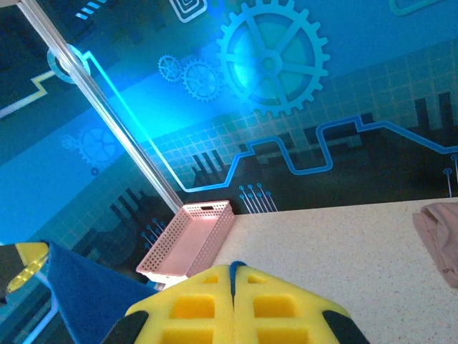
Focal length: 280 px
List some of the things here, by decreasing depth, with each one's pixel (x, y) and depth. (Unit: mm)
1. pink plastic basket: [188, 246], 1081 mm
2. brown cloth: [436, 224], 646 mm

